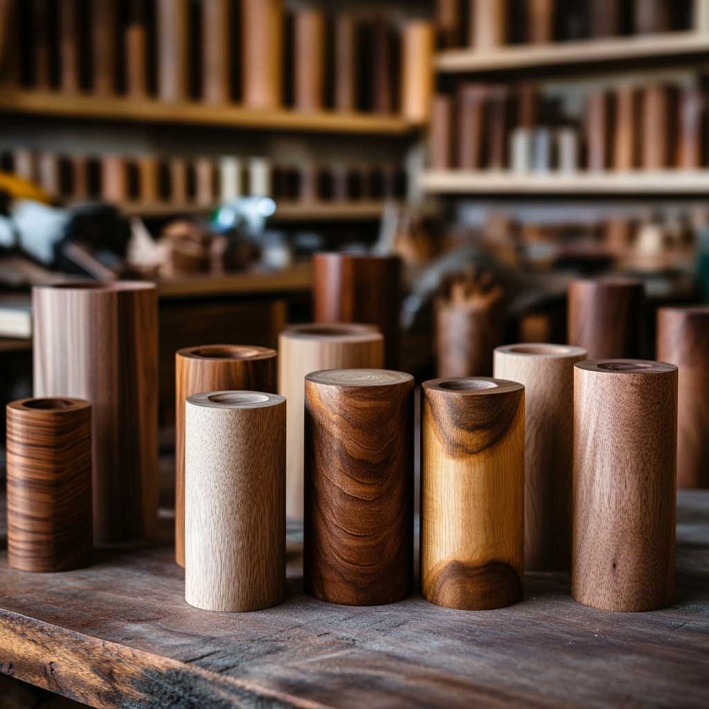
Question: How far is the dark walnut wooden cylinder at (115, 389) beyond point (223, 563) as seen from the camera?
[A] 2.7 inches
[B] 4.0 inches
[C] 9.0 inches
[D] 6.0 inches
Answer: D

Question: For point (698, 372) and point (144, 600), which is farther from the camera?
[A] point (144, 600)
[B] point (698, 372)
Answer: B

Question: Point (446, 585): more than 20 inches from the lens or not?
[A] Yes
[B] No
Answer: A

